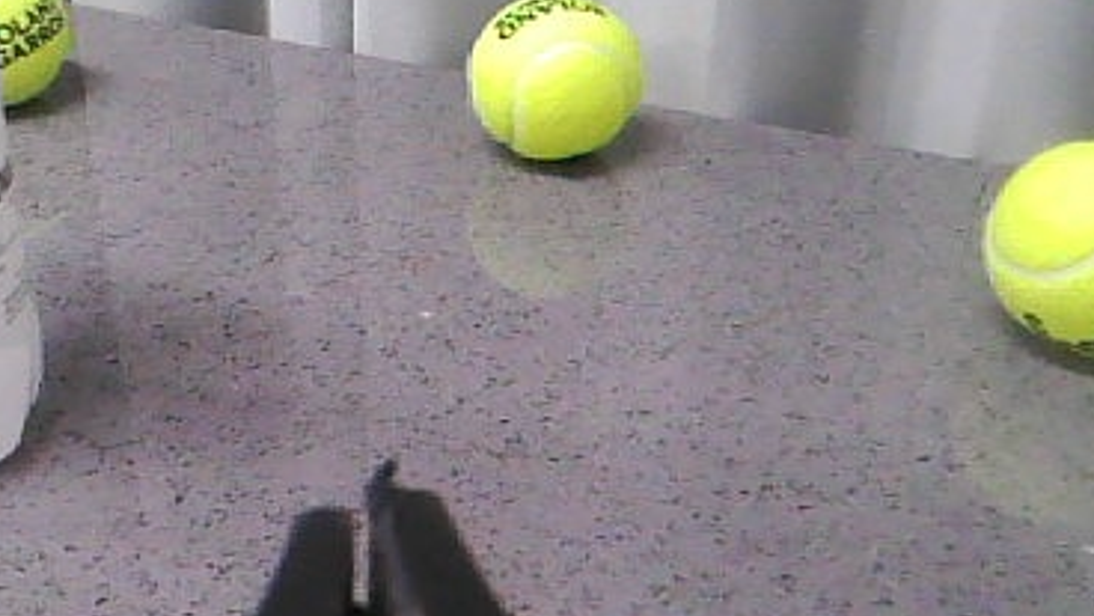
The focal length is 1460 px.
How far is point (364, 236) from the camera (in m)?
0.546
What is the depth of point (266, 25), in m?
0.740
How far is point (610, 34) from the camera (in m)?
0.572
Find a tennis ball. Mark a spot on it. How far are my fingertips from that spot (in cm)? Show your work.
Where the fingertips would meet: at (382, 612), depth ≈ 11.7 cm
Tennis ball: at (554, 66), depth ≈ 56.2 cm
Forward = object depth - fingertip depth = 56.2 - 11.7 = 44.5 cm
Right of the fingertips ≈ 7.8 cm
Down from the fingertips ≈ -8.7 cm
Total distance = sqrt(forward^2 + right^2 + down^2) = sqrt(44.5^2 + 7.8^2 + (-8.7)^2) = 46.0 cm
